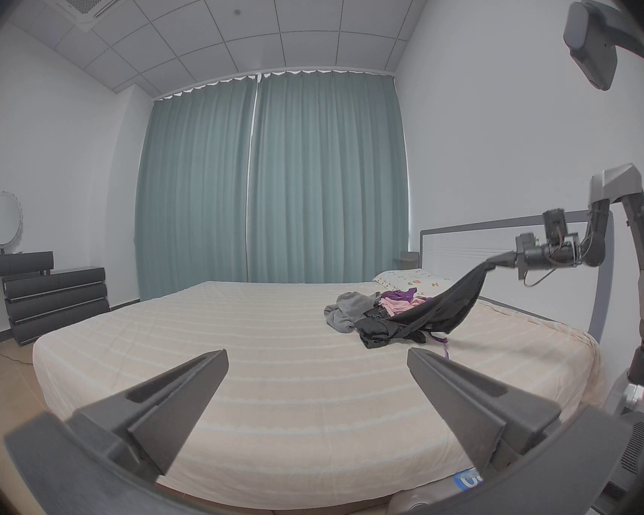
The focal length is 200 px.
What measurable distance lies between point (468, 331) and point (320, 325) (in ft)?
1.901

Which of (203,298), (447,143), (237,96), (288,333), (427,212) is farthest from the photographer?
(237,96)

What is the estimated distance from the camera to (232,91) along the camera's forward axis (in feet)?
5.932

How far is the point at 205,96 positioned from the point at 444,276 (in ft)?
10.792

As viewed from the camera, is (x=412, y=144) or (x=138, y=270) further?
(x=138, y=270)

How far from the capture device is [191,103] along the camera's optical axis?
180.0cm

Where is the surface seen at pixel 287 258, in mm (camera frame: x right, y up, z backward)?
(-345, -13, -1959)

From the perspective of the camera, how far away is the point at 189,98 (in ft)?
5.883

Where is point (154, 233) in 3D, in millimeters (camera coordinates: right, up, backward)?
(-2045, 297, -1912)

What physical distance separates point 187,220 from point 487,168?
2.692 meters

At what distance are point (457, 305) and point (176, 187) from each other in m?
2.699

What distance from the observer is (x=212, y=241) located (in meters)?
1.930

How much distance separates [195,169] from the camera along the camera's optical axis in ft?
6.130

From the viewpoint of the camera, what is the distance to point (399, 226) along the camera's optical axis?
1.989 metres

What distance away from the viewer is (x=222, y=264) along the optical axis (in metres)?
1.945

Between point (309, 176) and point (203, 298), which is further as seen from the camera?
point (309, 176)

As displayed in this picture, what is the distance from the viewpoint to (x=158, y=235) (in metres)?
1.914

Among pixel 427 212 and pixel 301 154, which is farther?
pixel 301 154

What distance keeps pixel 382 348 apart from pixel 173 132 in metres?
3.080

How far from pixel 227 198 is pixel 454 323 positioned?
2150 millimetres

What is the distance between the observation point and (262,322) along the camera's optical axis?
0.771m

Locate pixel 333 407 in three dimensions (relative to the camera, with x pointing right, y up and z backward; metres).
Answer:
(0.025, -0.302, -0.332)

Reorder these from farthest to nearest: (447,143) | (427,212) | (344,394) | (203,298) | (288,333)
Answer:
(427,212)
(447,143)
(203,298)
(288,333)
(344,394)
